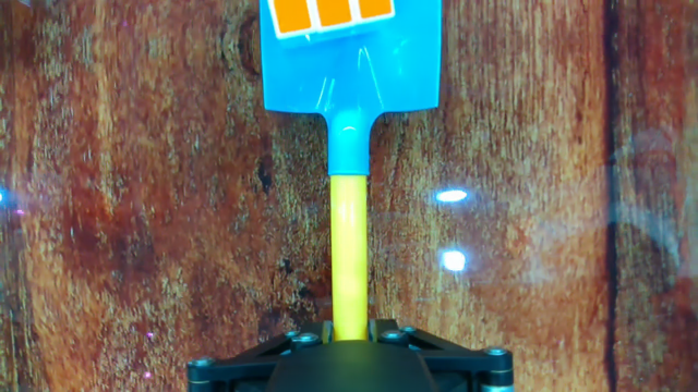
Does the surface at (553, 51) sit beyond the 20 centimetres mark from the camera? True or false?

True.

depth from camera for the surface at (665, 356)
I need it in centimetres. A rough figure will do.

The camera is 31 centimetres from the surface at (665, 356).

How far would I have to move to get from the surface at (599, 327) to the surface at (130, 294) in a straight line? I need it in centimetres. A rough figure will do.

Close to 29 centimetres.

